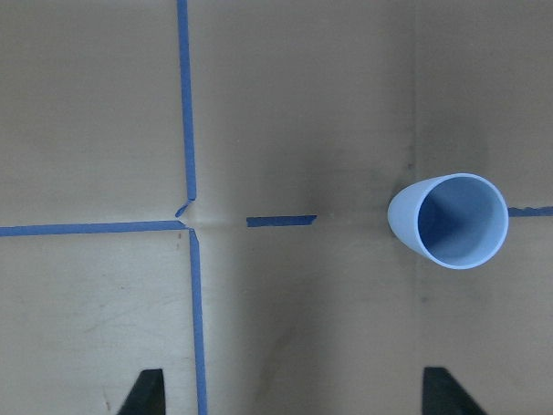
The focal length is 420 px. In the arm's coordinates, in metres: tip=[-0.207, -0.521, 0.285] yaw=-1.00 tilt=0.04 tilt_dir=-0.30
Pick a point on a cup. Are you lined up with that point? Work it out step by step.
Cup: at (450, 218)
Going straight down, the gripper lands at: (267, 253)
Offset right in the picture: about 0.186 m
Offset up in the picture: about 0.035 m
Picture right, in the arm's axes = (cos(yaw), sin(yaw)) = (cos(-1.00), sin(-1.00)) = (0.540, -0.841)
Picture up, in the arm's axes = (-sin(yaw), cos(yaw)) = (0.841, 0.540)
Move = offset right * picture right + offset up * picture up = 0.186 * (0.540, -0.841) + 0.035 * (0.841, 0.540) = (0.130, -0.138) m
New position = tip + move = (-0.207, -0.521) + (0.130, -0.138) = (-0.077, -0.659) m
Length of the move = sqrt(0.130^2 + (-0.138)^2) = 0.190 m
Lined up (within 0.02 m)? 0.190 >= 0.02, so no
